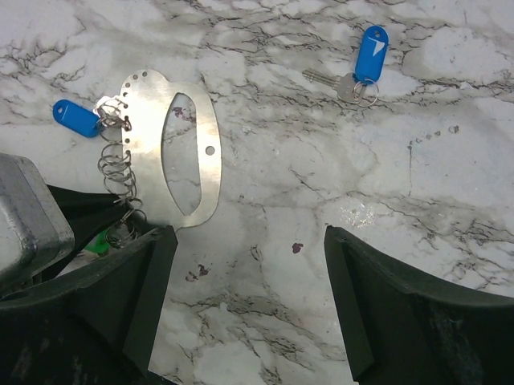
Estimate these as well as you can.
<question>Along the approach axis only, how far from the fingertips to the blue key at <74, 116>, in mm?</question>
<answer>144 millimetres in the pointing direction.</answer>
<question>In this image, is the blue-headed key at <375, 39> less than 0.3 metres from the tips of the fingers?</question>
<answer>Yes</answer>
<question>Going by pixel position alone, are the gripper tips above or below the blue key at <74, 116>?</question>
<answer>The gripper tips appear below the blue key at <74, 116> in the photo.</answer>
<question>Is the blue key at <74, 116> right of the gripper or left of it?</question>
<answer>Pretty sure it's left.</answer>
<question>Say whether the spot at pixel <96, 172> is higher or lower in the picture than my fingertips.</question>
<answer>In the picture, the spot at pixel <96, 172> appears higher than the fingertips.</answer>
